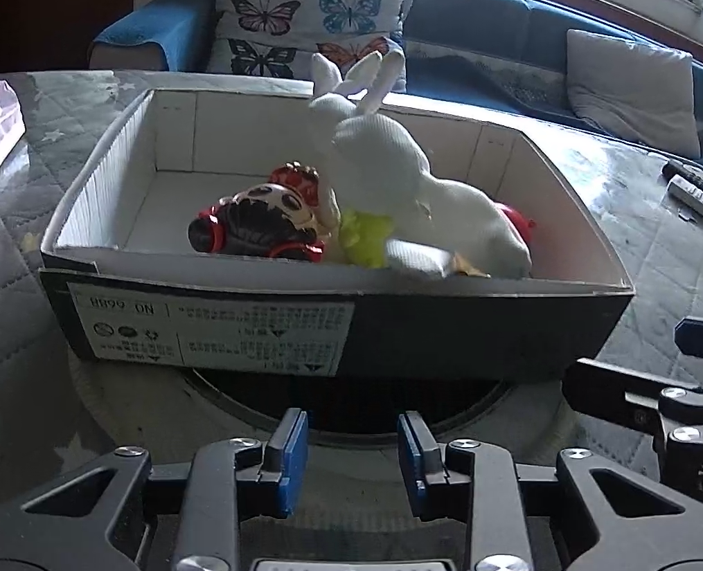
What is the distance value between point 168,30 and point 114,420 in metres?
1.22

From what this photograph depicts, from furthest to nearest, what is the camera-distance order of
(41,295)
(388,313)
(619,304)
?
(41,295) > (619,304) > (388,313)

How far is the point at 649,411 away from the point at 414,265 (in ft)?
0.34

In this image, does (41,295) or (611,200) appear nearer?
(41,295)

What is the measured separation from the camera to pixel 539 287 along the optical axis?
220 millimetres

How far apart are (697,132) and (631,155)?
174.2 cm

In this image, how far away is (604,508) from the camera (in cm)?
7.0

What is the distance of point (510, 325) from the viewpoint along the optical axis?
0.23m

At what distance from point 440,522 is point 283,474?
0.425 feet

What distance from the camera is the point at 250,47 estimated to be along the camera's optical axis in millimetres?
1425

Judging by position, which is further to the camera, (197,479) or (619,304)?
(619,304)

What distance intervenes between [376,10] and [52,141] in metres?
1.34

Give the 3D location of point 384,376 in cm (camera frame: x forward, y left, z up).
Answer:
(25.2, -1.6, -4.5)

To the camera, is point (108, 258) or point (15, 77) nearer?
point (108, 258)

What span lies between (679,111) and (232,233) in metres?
2.08

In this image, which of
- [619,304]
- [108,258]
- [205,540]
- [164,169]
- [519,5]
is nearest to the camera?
[205,540]

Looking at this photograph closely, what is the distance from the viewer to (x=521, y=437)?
0.25 meters

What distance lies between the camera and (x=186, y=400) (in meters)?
0.23

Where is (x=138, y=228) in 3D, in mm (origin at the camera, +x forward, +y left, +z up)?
(313, 137, 38)

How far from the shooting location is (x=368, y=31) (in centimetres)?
147.3

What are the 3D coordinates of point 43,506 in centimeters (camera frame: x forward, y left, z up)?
(7.1, 5.3, -3.7)

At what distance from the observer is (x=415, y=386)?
0.26 m

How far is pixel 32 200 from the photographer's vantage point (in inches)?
12.88
